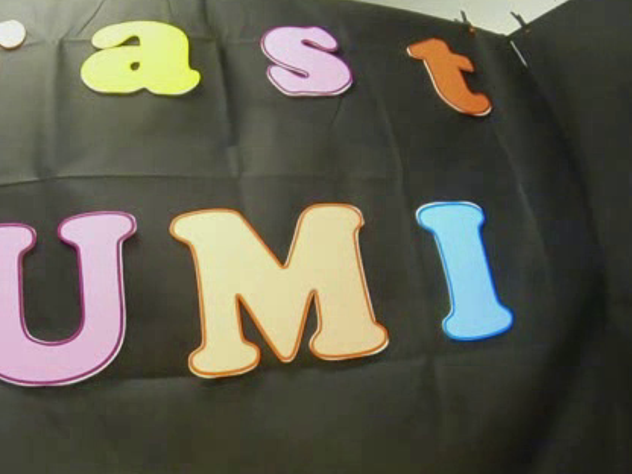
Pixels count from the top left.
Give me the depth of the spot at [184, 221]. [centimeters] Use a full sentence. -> From where the picture was taken, the spot at [184, 221] is about 73.7 cm away.
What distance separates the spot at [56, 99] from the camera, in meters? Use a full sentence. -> Along the camera's viewing axis, the spot at [56, 99] is 0.741 m out.
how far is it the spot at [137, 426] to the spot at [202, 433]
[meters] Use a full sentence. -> The spot at [137, 426] and the spot at [202, 433] are 0.099 m apart.
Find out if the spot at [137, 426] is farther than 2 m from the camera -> No
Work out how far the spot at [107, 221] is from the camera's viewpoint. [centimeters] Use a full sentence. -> In camera coordinates, the spot at [107, 221] has a depth of 68.9 cm.
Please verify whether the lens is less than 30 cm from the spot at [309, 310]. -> No
